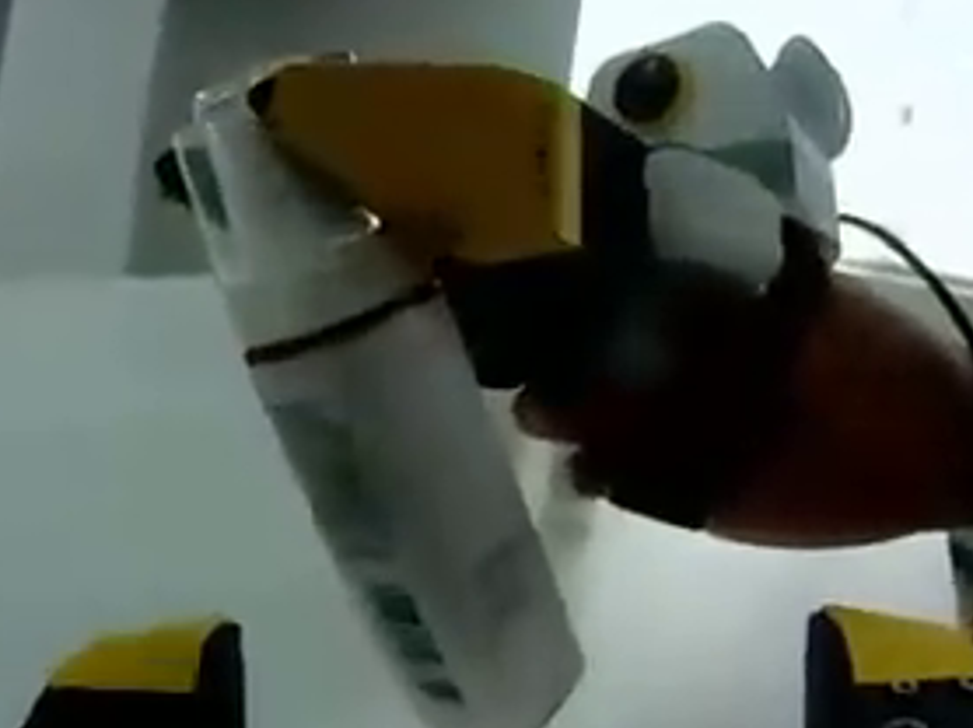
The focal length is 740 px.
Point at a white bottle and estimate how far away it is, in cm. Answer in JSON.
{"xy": [351, 341], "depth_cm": 10.2}
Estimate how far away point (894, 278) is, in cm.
209.6
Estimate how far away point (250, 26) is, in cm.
316.8
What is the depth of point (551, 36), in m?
2.540
